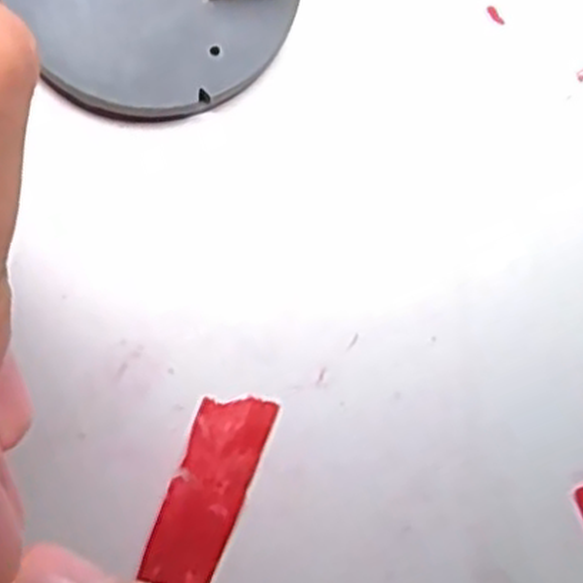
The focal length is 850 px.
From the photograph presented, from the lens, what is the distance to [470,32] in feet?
0.669

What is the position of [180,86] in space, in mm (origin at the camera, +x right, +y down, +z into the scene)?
(-24, -45, 181)

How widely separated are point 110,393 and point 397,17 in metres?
0.111

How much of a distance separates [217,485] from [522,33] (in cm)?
12.6

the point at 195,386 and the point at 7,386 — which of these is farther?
the point at 195,386

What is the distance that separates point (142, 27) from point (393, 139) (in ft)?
0.211

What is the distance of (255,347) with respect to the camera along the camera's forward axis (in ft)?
0.621

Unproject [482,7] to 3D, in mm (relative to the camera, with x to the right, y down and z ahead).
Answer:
(46, -69, 204)

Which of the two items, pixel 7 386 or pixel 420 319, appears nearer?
pixel 7 386

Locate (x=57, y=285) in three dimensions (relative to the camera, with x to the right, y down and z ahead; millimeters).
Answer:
(-51, -1, 183)

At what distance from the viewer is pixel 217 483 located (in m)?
0.182

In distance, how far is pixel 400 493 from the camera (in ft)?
0.625

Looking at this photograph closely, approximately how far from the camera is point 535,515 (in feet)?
0.634

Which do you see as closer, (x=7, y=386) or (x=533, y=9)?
(x=7, y=386)

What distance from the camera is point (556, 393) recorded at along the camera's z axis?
197 mm

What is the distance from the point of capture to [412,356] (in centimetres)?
19.4

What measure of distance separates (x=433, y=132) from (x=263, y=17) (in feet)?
0.159

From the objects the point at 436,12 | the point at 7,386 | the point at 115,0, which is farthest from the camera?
the point at 436,12

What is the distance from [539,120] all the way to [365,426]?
82 mm

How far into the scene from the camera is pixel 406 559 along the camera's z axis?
18.9 cm

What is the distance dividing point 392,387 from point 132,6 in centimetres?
10.2

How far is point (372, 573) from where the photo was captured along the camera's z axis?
0.616 ft

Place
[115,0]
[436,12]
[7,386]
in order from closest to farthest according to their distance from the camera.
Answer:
[7,386] → [115,0] → [436,12]
